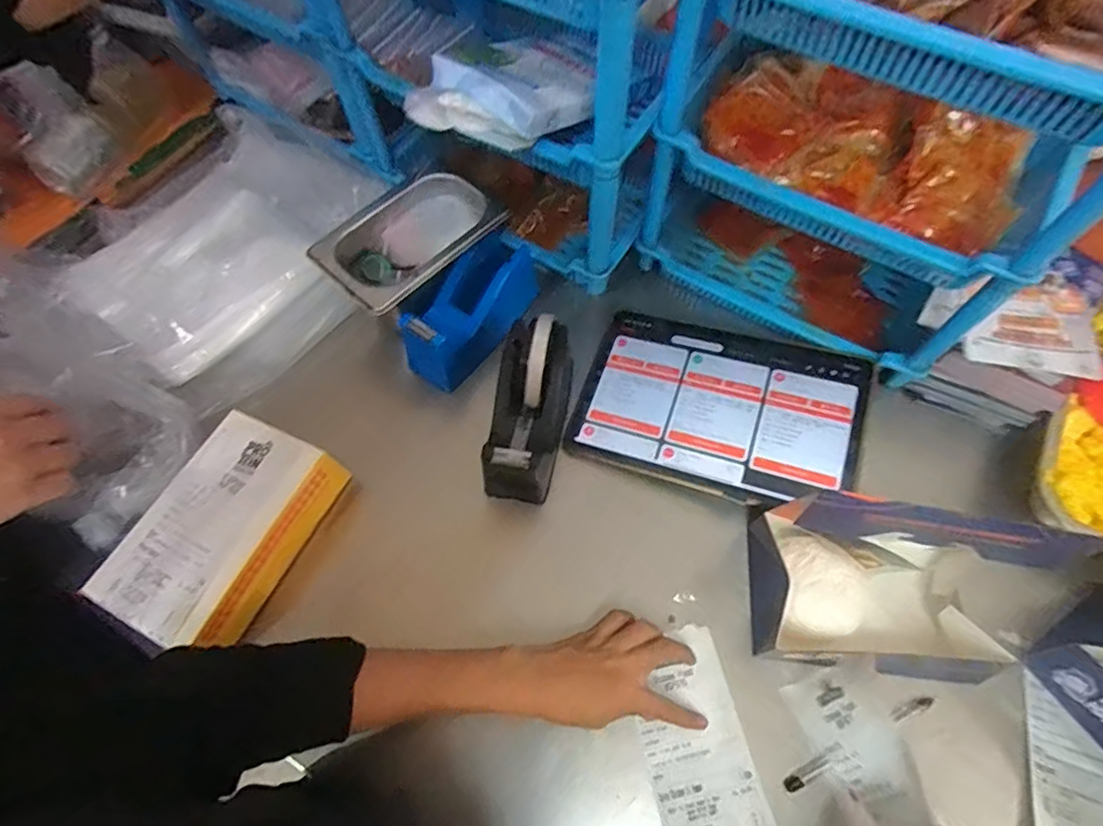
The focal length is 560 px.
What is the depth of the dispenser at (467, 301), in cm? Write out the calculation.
Endpoints: (408, 368), (525, 250)
Real span: about 17.0 cm
Span in pixels = sqrt((525 - 408)^2 + (368 - 250)^2) = 166 px
Depth = focal length * real span / span in pixels = 560 * 17.0 / 166 = 57.3 cm
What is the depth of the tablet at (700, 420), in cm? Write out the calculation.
Endpoints: (581, 387), (861, 442)
Real span: about 26.9 cm
Span in pixels = sqrt((861 - 581)^2 + (442 - 387)^2) = 285 px
Depth = focal length * real span / span in pixels = 560 * 26.9 / 285 = 52.9 cm
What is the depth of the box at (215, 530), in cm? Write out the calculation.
Endpoints: (293, 435), (142, 636)
Real span: about 20.7 cm
Span in pixels = sqrt((293 - 142)^2 + (636 - 435)^2) = 251 px
Depth = focal length * real span / span in pixels = 560 * 20.7 / 251 = 46.2 cm
